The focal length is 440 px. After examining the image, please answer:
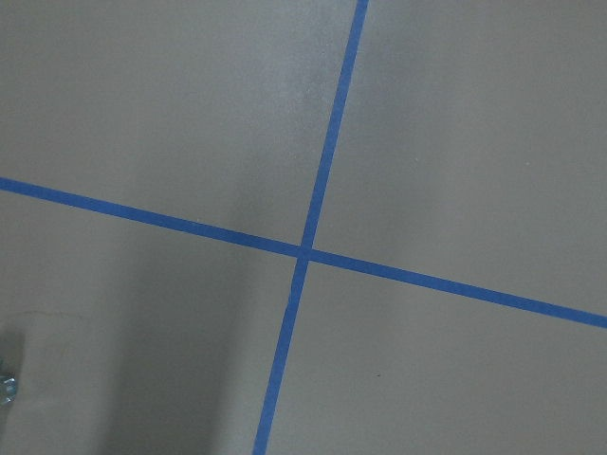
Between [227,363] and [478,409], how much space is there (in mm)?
213

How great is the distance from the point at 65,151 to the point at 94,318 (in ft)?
0.47

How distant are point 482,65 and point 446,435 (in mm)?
329

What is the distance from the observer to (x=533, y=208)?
0.39m

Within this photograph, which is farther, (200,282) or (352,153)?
(352,153)

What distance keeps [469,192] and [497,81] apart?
0.11 meters

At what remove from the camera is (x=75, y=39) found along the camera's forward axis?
38.2cm

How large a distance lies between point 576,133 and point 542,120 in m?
0.03

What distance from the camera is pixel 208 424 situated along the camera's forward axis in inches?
13.76

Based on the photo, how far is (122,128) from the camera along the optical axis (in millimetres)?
375

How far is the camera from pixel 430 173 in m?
0.39

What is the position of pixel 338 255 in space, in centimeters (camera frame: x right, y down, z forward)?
(2.9, 2.5, 37.4)

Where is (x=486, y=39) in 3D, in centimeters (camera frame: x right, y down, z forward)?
(17.1, -17.5, 41.0)

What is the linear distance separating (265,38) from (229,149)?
10.8 cm

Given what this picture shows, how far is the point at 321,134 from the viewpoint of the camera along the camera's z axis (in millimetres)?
387

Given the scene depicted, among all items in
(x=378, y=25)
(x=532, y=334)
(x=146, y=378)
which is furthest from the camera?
(x=378, y=25)

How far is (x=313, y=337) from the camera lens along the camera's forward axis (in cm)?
36.4

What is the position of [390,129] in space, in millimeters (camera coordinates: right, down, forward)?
(78, -87, 392)

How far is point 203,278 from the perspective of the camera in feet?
1.19

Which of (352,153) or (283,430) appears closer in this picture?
(283,430)

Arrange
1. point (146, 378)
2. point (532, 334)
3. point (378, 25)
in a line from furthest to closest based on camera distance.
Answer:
point (378, 25)
point (532, 334)
point (146, 378)

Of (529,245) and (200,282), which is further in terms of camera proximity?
(529,245)

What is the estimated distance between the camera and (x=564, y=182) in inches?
15.65
